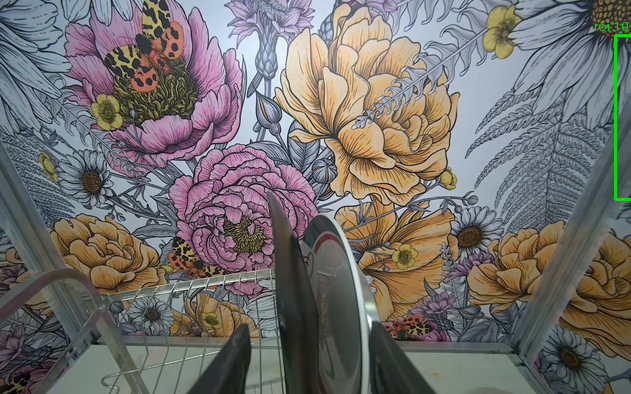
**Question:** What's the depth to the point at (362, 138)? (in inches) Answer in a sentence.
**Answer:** The point at (362, 138) has a depth from the camera of 16.8 inches.

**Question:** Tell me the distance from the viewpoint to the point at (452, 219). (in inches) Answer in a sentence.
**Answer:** The camera sees the point at (452, 219) at a depth of 18.9 inches.

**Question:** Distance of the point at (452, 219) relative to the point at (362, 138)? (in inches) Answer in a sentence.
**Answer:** The vector from the point at (362, 138) to the point at (452, 219) has a length of 10.3 inches.

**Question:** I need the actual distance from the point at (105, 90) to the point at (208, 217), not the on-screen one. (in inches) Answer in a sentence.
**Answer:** A straight line from the point at (105, 90) to the point at (208, 217) would be 11.2 inches long.

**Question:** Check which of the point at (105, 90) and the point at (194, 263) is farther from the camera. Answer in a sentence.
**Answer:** Out of the point at (105, 90) and the point at (194, 263), the one further from the camera is the point at (194, 263).

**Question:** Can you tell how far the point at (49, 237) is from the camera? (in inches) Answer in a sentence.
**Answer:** The point at (49, 237) has a depth from the camera of 20.7 inches.

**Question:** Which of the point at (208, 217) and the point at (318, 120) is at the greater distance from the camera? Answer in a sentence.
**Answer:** Ranking the point at (208, 217) and the point at (318, 120) by depth, the farther comes out as the point at (208, 217).

